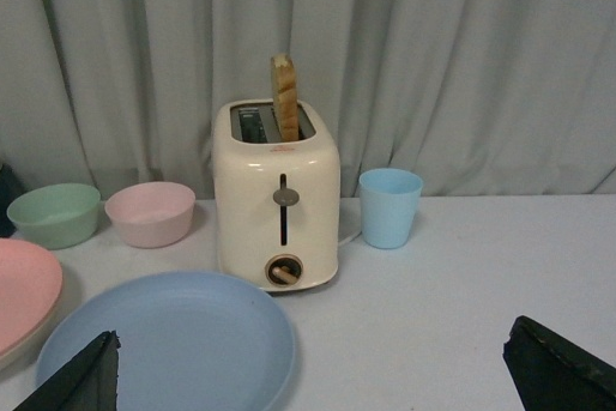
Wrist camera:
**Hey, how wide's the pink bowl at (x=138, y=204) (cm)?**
About 11 cm.

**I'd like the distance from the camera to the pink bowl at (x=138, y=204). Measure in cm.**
68 cm from the camera.

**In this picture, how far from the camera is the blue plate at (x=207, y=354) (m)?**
0.45 m, roughly.

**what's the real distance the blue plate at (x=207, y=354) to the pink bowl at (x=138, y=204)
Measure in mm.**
It's about 299 mm.

